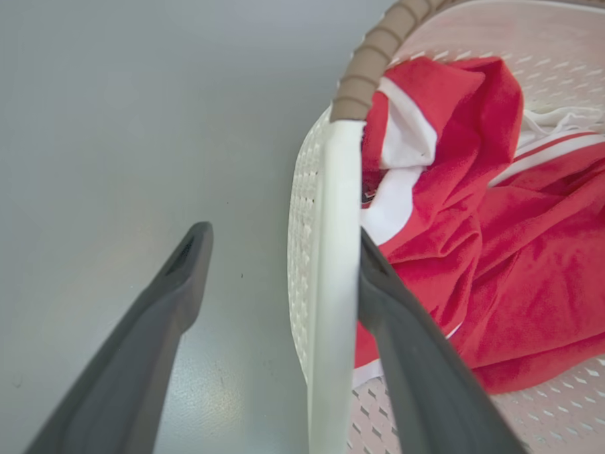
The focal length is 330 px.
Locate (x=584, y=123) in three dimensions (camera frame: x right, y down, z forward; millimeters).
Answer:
(172, -63, 208)

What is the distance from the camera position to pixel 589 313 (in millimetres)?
197

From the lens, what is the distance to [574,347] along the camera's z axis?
0.203 m

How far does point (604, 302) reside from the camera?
0.197 m

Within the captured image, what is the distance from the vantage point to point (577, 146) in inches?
8.26

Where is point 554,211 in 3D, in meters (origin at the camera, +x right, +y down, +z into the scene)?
(0.148, -0.009, 0.204)

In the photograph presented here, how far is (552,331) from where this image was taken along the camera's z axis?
198 mm

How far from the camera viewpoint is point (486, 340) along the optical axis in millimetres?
201

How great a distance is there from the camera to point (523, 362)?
20.6 centimetres

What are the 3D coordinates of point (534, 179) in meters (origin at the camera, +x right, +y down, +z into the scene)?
(0.142, -0.030, 0.212)

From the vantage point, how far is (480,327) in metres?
0.198

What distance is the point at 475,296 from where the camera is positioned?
0.200 meters
